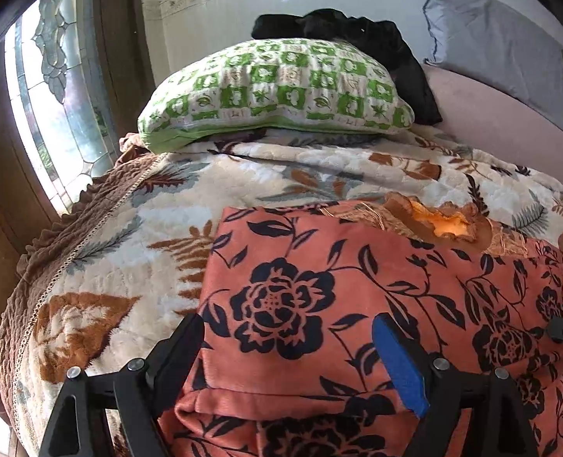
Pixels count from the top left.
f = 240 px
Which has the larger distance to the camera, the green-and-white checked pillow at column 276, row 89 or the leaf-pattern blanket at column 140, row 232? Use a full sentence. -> Of the green-and-white checked pillow at column 276, row 89 and the leaf-pattern blanket at column 140, row 232, the one sitting further away is the green-and-white checked pillow.
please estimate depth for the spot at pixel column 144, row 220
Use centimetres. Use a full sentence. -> Looking through the camera, the spot at pixel column 144, row 220 is about 27.5 centimetres away.
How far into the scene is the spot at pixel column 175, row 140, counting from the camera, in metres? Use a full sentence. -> From where the picture was taken, the spot at pixel column 175, row 140 is about 0.385 metres away.
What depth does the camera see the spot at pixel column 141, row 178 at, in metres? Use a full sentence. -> From the viewpoint of this photo, the spot at pixel column 141, row 178 is 0.364 metres away.
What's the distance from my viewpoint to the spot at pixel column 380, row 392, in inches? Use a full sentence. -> The spot at pixel column 380, row 392 sits 3.9 inches from the camera.
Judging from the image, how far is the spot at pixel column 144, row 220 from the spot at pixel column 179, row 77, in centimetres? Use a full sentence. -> From the spot at pixel column 144, row 220 to the spot at pixel column 179, row 77 it is 30.4 centimetres.
